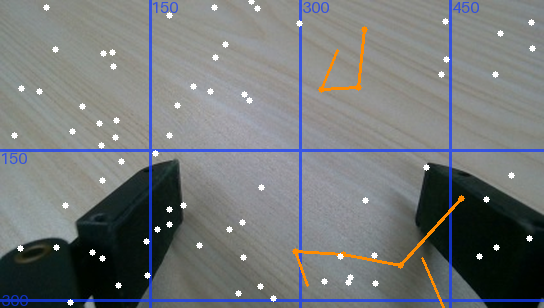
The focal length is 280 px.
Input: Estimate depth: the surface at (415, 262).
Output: About 93 millimeters
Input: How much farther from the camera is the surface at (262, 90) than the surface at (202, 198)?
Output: About 25 millimeters
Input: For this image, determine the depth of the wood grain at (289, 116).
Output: About 123 millimeters
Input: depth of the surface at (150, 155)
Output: About 113 millimeters
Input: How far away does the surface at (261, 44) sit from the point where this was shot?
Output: About 145 millimeters
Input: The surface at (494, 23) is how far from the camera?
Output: About 152 millimeters
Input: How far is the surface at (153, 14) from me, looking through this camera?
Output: About 157 millimeters
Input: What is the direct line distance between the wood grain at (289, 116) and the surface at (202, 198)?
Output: About 51 millimeters
